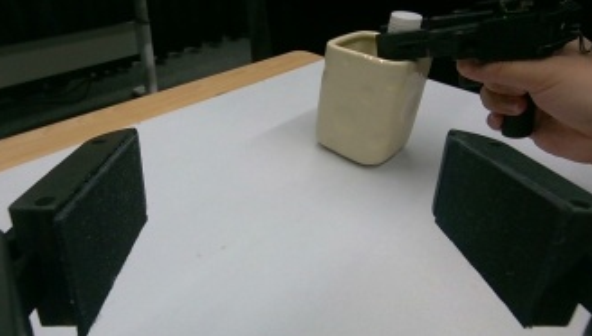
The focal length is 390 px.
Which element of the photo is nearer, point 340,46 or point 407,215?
point 407,215

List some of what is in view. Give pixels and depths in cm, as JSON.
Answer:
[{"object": "cream cup", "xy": [369, 96], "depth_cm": 35.1}, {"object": "white cap", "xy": [403, 18], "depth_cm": 34.8}]

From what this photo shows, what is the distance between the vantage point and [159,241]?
289mm

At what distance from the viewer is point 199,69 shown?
7.403 ft

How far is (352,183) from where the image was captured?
0.37 metres

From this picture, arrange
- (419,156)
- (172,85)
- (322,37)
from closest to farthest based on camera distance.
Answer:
(419,156) → (322,37) → (172,85)

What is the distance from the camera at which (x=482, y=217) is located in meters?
0.10

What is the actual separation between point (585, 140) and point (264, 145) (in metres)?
0.28

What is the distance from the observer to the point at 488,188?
0.10 meters

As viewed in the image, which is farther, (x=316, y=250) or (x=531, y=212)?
(x=316, y=250)

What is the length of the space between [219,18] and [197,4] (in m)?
0.19

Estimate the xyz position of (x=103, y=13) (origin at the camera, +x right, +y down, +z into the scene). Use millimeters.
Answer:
(-981, -789, 1919)

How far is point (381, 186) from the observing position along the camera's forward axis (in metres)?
0.37

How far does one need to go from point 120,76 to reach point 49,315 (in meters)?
2.33

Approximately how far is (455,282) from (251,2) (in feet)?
4.81

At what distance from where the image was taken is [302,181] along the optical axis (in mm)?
367

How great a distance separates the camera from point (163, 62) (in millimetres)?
2318

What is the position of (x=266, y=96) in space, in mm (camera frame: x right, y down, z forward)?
(-41, -95, 522)
